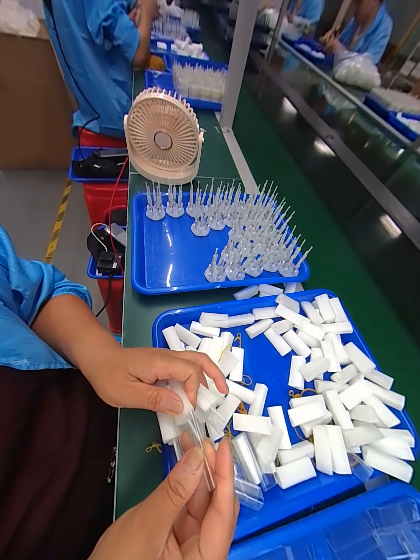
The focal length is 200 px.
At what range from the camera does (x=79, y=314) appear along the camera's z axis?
28.9 cm

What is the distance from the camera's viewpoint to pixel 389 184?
1.079m

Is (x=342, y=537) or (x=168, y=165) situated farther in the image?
(x=168, y=165)

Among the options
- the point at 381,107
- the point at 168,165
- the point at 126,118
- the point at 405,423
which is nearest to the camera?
the point at 405,423

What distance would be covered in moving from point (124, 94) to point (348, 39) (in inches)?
80.73

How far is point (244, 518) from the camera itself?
21.0cm

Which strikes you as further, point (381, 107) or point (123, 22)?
point (381, 107)

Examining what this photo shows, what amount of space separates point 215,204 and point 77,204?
4.792 feet

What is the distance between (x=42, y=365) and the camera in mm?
214

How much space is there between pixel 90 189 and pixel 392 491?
3.640 feet

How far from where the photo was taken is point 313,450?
0.254m

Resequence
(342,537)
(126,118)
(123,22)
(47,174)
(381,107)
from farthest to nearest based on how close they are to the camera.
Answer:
(47,174), (381,107), (123,22), (126,118), (342,537)

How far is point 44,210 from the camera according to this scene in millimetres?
1469

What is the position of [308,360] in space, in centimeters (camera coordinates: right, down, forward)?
(15.1, 12.3, 31.2)

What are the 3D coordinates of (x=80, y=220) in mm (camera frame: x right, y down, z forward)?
(-930, -424, 1456)

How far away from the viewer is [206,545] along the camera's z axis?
0.127 meters

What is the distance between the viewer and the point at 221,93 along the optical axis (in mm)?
704

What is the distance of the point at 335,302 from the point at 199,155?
1.368 ft

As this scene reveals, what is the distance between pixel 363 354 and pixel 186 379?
0.935 feet

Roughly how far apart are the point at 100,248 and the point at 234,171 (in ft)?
1.770

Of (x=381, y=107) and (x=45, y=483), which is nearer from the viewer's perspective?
(x=45, y=483)

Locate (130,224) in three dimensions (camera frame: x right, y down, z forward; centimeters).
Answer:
(-16.5, -11.5, 42.0)

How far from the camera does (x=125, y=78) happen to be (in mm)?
824
